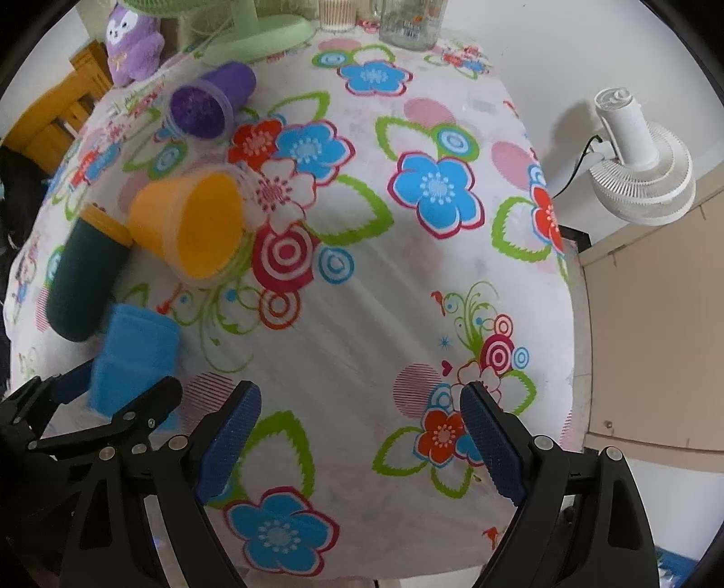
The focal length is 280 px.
Which would the camera see as farther away: point [176, 252] or point [444, 512]? Return JSON. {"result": "point [444, 512]"}
Which would the camera see as farther away: point [203, 438] or point [264, 171]? Return JSON. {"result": "point [264, 171]"}
I'd like the distance from the camera to point [463, 320]. Use mm. Roughly is fine. Return JSON. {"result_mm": 185}
How distant is point [172, 139] from point [340, 150] in mm? Roughly is fine. Return JSON. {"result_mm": 195}
What distance is point [172, 139] from the camera at in mm? Roughly is fine. Return JSON. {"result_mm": 209}
